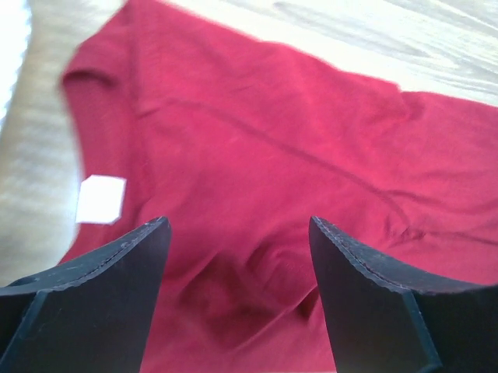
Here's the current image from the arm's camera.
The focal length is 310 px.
Operator: The white label sits on which side of the fingers, left or right?
Robot: left
Operator: how far forward must the claw go to be level with the white label
Give it in cm.
Robot: 3
